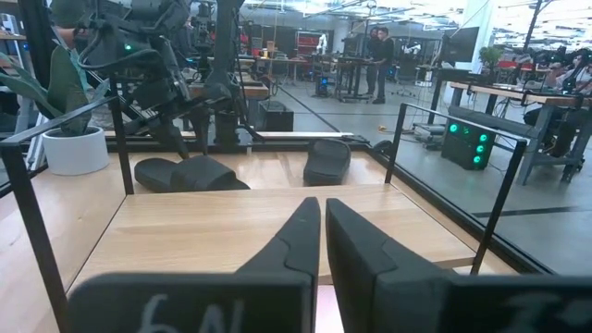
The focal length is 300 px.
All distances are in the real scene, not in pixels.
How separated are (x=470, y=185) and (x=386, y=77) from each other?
204.2 cm

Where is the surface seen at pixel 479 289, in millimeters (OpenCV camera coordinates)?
(21, 14, 34)

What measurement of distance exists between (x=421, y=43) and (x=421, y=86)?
0.578 metres

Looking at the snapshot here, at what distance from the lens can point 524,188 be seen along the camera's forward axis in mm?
2749

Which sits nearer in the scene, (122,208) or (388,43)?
(122,208)

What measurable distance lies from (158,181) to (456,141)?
137.71 inches

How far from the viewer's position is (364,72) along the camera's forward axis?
14.006 feet

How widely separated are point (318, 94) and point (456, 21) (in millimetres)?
1961

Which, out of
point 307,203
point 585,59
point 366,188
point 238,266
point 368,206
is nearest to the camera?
point 307,203

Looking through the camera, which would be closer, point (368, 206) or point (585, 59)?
point (368, 206)

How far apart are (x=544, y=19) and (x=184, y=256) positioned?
14.387 feet

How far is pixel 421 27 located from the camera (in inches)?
150.97

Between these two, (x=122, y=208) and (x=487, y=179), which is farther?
(x=487, y=179)

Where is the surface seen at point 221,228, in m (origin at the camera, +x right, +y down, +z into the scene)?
(-0.086, 0.074, 0.350)

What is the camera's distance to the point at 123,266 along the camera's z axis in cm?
27.8

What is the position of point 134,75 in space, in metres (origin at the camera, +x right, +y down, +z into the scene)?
(-0.248, -0.138, 0.459)

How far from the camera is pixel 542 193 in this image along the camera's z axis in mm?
2658

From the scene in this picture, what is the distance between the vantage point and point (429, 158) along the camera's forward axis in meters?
3.480

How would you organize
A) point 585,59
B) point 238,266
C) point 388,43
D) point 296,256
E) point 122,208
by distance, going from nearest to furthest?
point 296,256, point 238,266, point 122,208, point 585,59, point 388,43

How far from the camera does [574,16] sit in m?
3.088

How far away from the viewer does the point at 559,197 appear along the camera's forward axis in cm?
261.3

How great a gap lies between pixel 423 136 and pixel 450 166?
0.852 meters

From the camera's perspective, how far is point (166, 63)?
1.525ft
